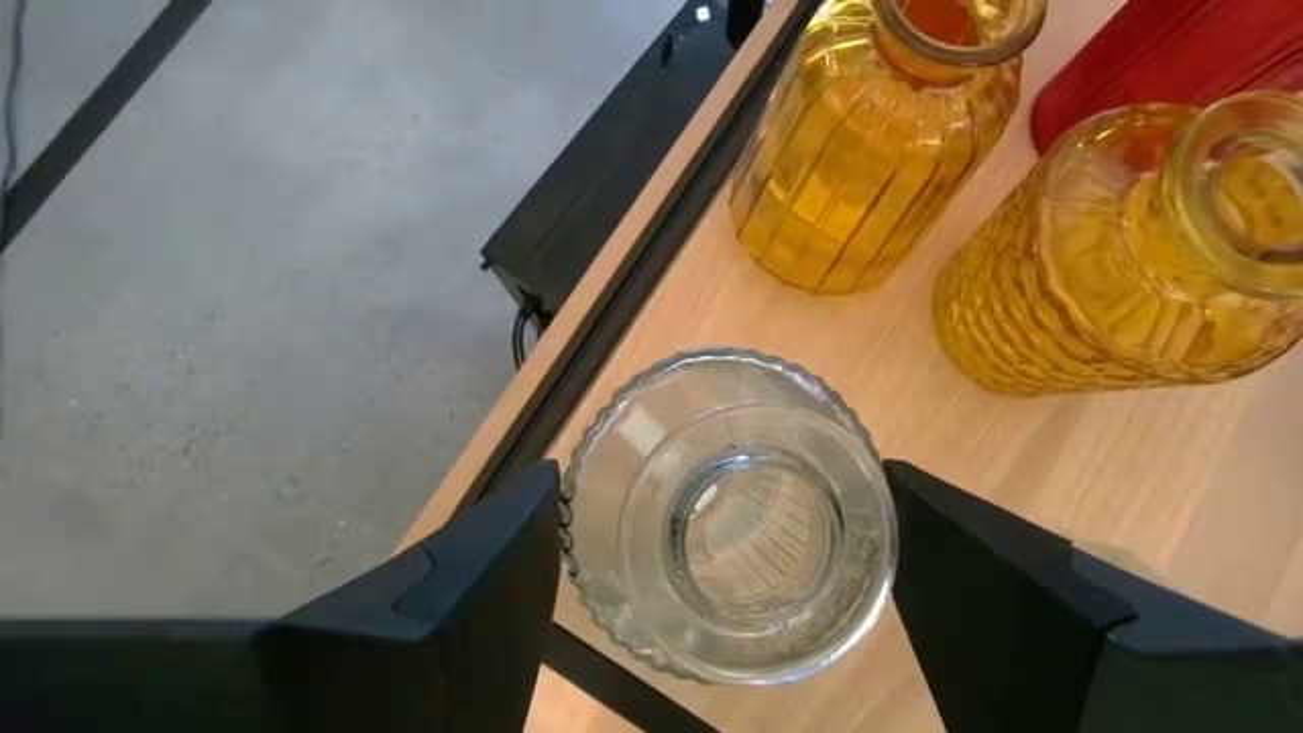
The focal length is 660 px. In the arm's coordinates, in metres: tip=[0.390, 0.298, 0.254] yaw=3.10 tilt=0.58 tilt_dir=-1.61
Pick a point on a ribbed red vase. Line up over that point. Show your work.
Ribbed red vase: pixel (1183, 51)
Spot straight below the gripper: (718, 488)
Error right in the image ≈ 0.142 m
Error up in the image ≈ 0.126 m
Image right, in the arm's axes = (cos(yaw), sin(yaw)) = (cos(3.10), sin(3.10)) = (-0.999, 0.042)
Image up, in the arm's axes = (-sin(yaw), cos(yaw)) = (-0.042, -0.999)
Move = error right × image right + error up × image up = 0.142 × (-0.999, 0.042) + 0.126 × (-0.042, -0.999) = (-0.147, -0.120) m
Target = tip + move = (0.390, 0.298) + (-0.147, -0.120) = (0.243, 0.178) m
Length of the move = √((-0.147)² + (-0.120)²) = 0.190 m
Lined up to begin with (within 0.02 m)? 0.190 ≥ 0.02, so no
